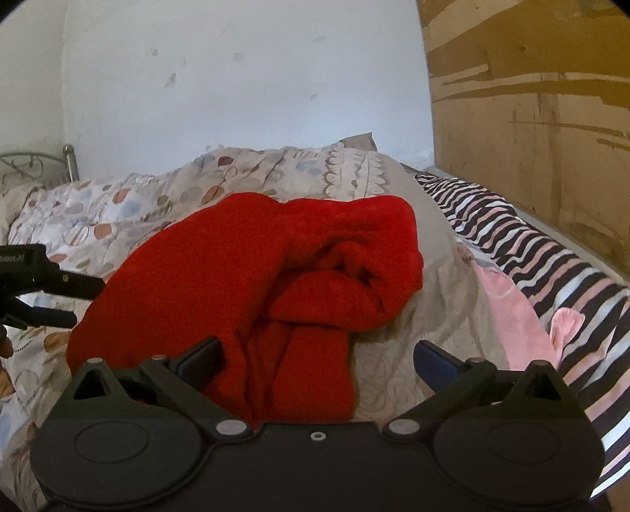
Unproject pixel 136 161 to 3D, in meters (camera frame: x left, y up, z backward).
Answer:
(1.082, 0.653, -1.427)

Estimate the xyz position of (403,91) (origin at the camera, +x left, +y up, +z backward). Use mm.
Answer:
(-424, 895, -1232)

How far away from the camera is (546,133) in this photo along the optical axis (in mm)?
495

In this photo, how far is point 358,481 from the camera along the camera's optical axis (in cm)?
4.1

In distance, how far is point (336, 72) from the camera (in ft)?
3.965

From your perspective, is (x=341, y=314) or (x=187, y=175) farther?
(x=187, y=175)

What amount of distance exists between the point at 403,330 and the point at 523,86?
2.586 feet

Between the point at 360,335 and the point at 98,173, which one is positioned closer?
the point at 360,335

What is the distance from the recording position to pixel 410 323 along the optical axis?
20.7 centimetres

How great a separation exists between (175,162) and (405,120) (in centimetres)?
125.6

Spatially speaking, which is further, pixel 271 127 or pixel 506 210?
pixel 271 127

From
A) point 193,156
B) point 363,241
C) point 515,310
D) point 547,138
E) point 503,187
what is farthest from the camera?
point 193,156

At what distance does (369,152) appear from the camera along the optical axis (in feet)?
2.471

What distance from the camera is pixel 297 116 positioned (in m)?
1.325

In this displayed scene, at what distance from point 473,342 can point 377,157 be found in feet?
2.026

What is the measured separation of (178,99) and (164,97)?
0.099 m

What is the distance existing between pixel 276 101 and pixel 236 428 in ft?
5.018

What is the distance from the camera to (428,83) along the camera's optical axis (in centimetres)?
119.6

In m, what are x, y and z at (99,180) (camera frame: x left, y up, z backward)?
(0.711, 0.295, -0.730)

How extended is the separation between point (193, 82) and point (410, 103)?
1.141 metres

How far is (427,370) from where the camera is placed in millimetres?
109

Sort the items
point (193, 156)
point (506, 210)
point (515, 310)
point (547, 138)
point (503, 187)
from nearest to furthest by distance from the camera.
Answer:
point (515, 310) → point (506, 210) → point (547, 138) → point (503, 187) → point (193, 156)

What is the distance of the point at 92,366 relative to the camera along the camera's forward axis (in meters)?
0.067
